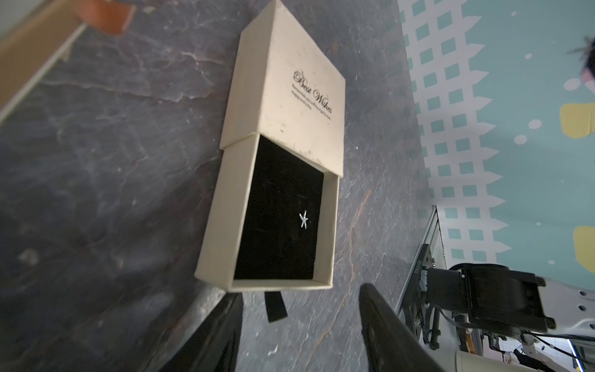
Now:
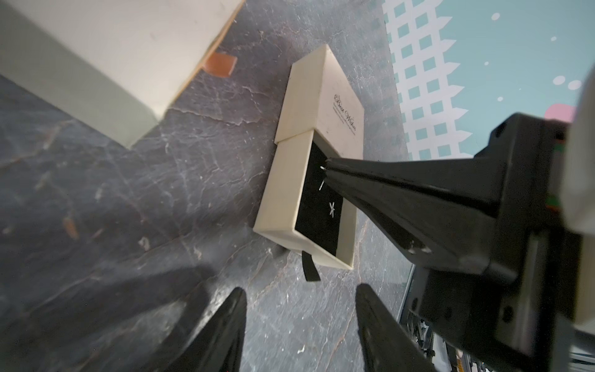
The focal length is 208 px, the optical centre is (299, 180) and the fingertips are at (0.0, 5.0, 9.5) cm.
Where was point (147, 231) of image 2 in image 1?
[34, 242]
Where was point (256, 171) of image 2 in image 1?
[206, 157]
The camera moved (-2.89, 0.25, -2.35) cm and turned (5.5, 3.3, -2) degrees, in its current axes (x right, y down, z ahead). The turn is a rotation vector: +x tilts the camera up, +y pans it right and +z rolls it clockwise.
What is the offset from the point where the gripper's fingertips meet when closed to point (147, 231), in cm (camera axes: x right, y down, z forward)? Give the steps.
Same point in image 1: (34, 242)
Lens distortion: small
Corrected for the turn = (34, 242) rotated by (-5.5, -3.3, 2) degrees = (-13, 260)
Shift in x = -13 - 147 = -160 px
Pixels from centre = -13 - 299 = -312 px
Depth = (focal length × move right - pixels from centre × move ahead) / shift = (208 × (-2.89) - (-312) × (-2.35)) / (-160) = (-601.12 - 733.2) / (-160) = -1334.32 / (-160) = 8.3 cm
Right of the camera = (x - centre x) × depth / focal length = (147 - 299) × 8.3 / 208 = -6.1 cm
Down from the camera = (y - centre y) × depth / focal length = (231 - 180) × 8.3 / 208 = 2.0 cm
From the fingertips = (right, down, depth) - fingertips = (-6.1, 2.0, 8.3) - (0.0, 5.0, 9.5) = (-6.1, -3.0, -1.2) cm
Between the fingers? no
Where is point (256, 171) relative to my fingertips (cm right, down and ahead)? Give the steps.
Same point in image 1: (206, 157)
Lens distortion: small
Corrected for the turn = (206, 157) rotated by (-5.5, -3.3, 2) degrees = (192, 173)
Shift in x = 192 - 256 = -64 px
Pixels from centre = 192 - 299 = -107 px
Depth = (focal length × move right - pixels from centre × move ahead) / shift = (208 × (-2.89) - (-107) × (-2.35)) / (-64) = (-601.12 - 251.45) / (-64) = -852.57 / (-64) = 13.3 cm
Right of the camera = (x - centre x) × depth / focal length = (256 - 299) × 13.3 / 208 = -2.7 cm
Down from the camera = (y - centre y) × depth / focal length = (171 - 180) × 13.3 / 208 = -0.6 cm
From the fingertips = (right, down, depth) - fingertips = (-2.7, -0.6, 13.3) - (0.0, 5.0, 9.5) = (-2.7, -5.6, 3.8) cm
Between the fingers? no
